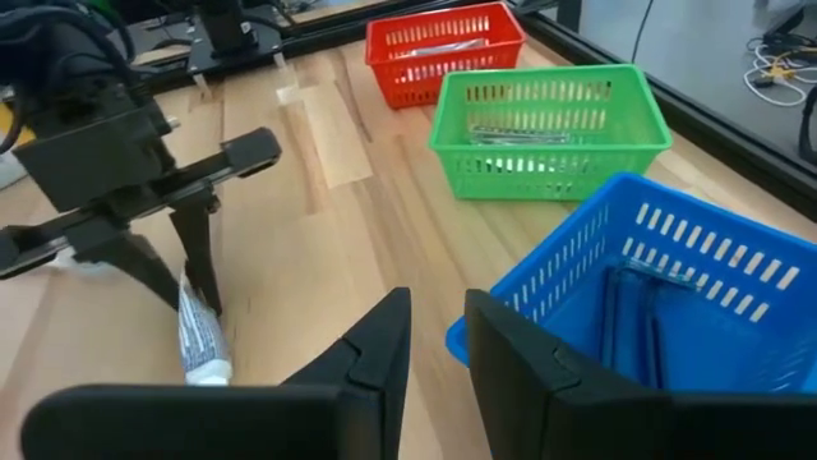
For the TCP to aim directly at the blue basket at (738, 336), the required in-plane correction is 0.164 metres right and 0.072 metres down.
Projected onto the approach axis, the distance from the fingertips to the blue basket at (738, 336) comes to 0.088 metres.
